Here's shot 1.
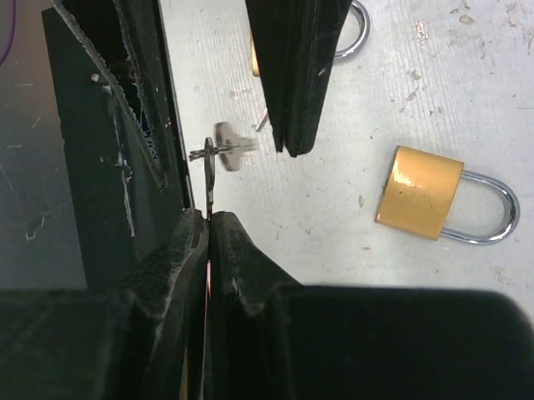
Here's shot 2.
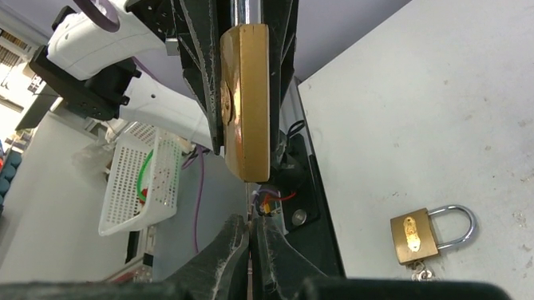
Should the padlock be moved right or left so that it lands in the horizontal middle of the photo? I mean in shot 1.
left
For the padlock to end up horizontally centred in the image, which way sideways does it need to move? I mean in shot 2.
left
